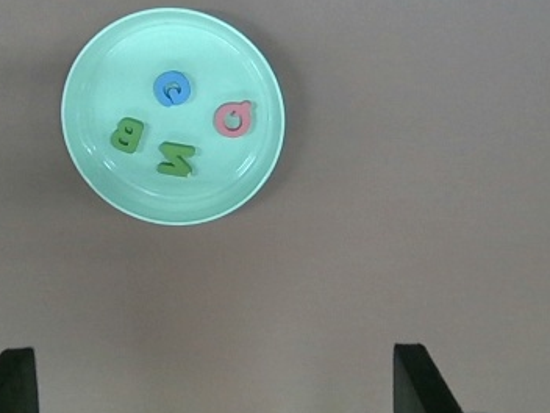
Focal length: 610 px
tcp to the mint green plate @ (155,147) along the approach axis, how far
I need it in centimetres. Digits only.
41

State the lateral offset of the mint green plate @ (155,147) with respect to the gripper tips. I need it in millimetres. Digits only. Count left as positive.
78

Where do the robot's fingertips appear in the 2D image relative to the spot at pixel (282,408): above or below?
above

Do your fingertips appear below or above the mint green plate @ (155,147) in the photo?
below

